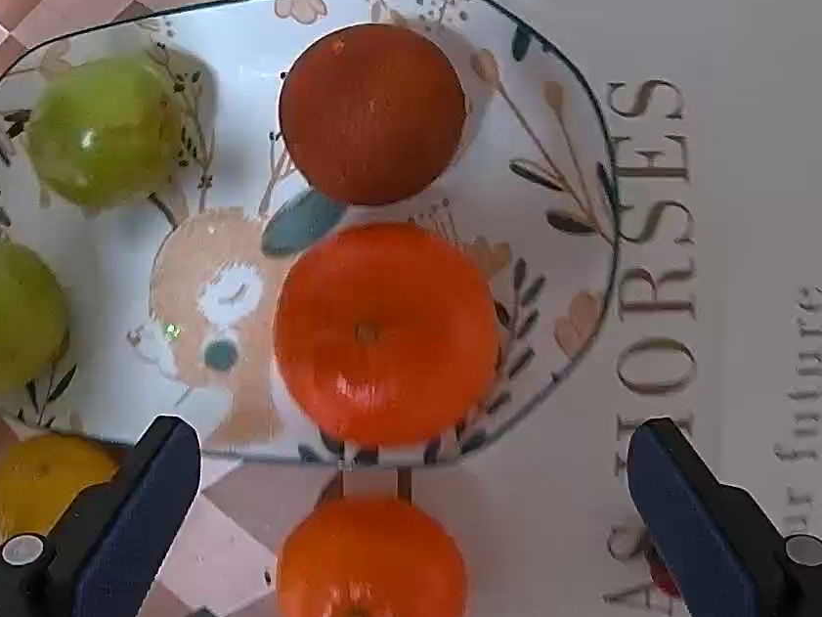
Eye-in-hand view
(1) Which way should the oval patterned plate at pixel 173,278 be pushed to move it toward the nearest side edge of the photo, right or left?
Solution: left
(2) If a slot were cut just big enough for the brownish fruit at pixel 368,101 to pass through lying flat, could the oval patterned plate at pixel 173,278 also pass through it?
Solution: no
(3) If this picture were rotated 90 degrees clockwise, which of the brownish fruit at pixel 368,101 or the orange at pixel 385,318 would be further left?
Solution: the orange
